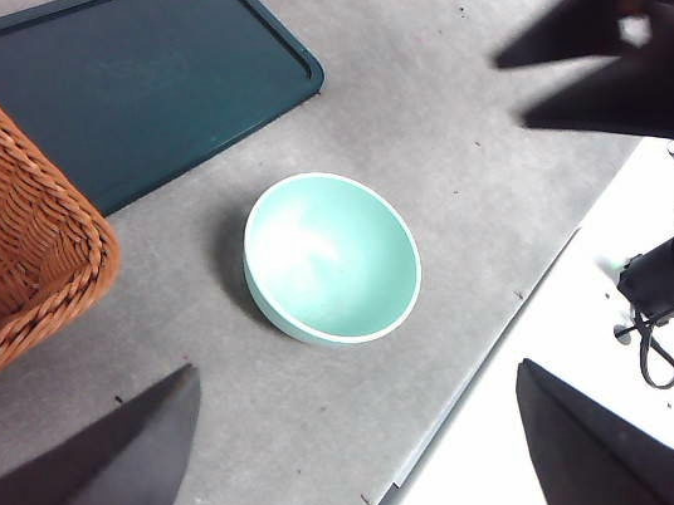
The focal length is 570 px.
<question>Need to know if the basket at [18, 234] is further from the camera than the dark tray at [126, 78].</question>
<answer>No.</answer>
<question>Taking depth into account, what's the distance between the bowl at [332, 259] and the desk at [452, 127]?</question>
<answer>8.2 in.</answer>
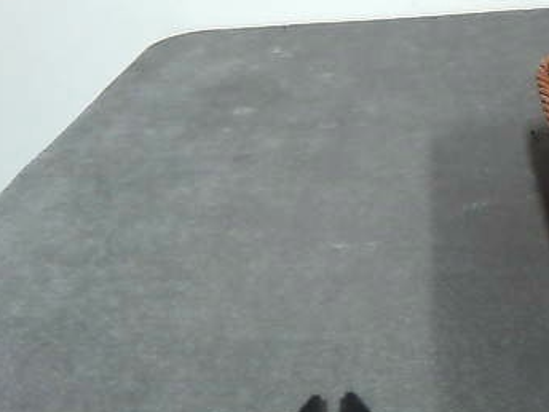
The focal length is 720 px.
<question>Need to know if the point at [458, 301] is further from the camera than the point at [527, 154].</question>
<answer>No.</answer>
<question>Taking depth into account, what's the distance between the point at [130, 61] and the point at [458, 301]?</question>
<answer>21.5 in.</answer>
